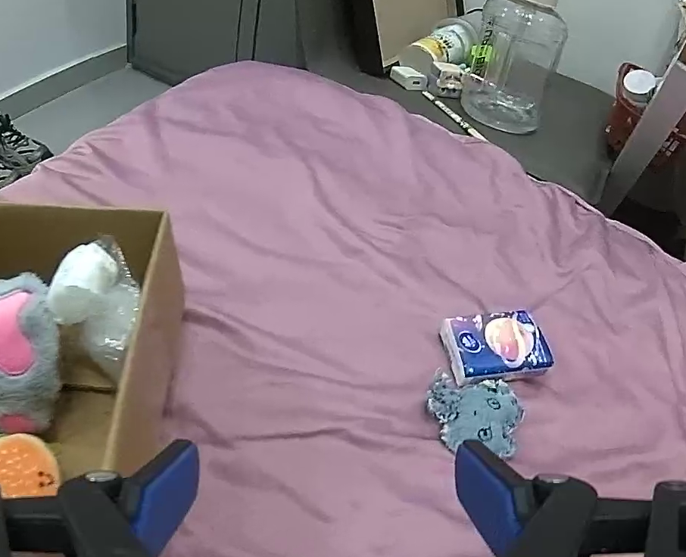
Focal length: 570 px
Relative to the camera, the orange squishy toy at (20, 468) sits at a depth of 25.5 cm.
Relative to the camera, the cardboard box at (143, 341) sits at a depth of 27.7 cm.
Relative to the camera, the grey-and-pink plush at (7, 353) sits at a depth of 27.1 cm.
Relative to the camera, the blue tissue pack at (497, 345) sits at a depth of 39.4 cm.
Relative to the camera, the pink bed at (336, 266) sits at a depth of 45.8 cm.
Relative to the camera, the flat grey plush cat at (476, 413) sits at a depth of 35.4 cm.
